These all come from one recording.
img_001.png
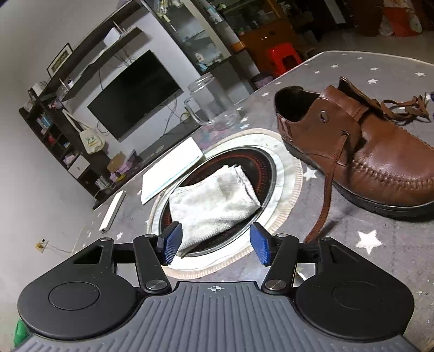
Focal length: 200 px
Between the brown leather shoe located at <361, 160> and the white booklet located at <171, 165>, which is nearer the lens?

the brown leather shoe

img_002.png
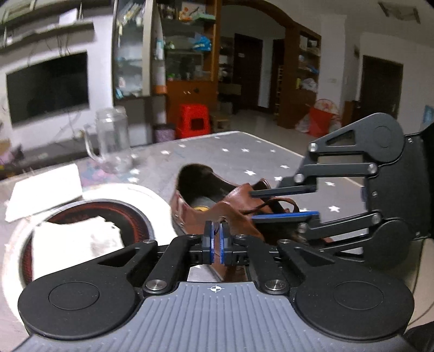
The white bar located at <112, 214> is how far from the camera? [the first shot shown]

around 51.1 cm

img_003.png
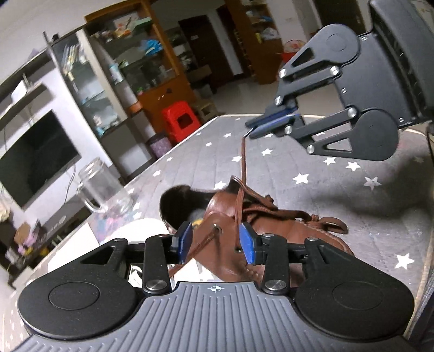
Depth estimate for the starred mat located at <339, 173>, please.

around 29.1 cm

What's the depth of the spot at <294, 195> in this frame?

around 29.9 cm

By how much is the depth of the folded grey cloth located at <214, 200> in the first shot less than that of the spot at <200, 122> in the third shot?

210.6 cm

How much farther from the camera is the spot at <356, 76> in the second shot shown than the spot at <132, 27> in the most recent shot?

124.7 cm

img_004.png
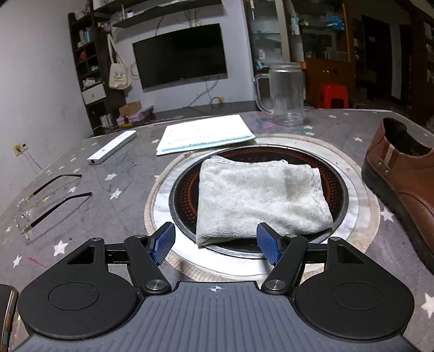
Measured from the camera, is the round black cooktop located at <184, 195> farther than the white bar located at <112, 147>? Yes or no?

no

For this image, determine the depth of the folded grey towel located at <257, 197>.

around 22.9 cm

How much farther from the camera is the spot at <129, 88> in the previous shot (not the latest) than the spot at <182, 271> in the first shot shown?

174.2 cm

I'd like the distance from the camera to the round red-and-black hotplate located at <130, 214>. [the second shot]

around 31.9 cm

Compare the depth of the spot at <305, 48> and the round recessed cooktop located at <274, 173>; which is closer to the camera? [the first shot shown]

the round recessed cooktop located at <274, 173>

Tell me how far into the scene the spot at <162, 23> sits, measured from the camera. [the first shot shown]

around 144.8 cm

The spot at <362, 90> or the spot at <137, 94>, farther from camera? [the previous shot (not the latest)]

the spot at <137, 94>

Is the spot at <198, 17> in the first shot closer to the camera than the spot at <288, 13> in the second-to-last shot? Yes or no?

yes

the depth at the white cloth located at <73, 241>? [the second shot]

around 22.8 cm

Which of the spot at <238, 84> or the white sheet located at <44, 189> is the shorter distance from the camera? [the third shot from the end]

the white sheet located at <44, 189>

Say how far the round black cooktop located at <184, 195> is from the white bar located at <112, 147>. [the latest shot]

around 27.7 cm

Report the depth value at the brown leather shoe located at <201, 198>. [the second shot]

around 29.9 cm

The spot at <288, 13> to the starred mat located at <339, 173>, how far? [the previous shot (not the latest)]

around 404.4 cm

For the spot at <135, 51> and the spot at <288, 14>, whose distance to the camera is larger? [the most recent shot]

the spot at <135, 51>

